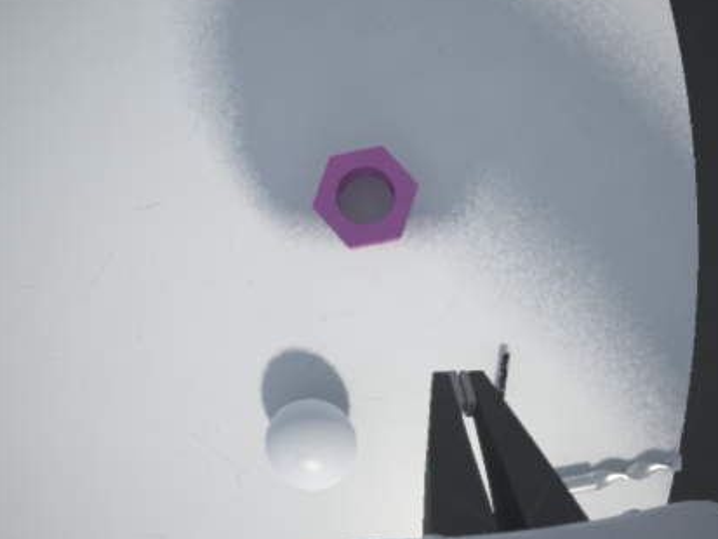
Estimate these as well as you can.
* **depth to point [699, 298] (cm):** 110.7
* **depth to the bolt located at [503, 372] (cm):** 20.2
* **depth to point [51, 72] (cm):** 21.9
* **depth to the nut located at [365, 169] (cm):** 19.5
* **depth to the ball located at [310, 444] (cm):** 17.2
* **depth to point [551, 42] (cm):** 20.7
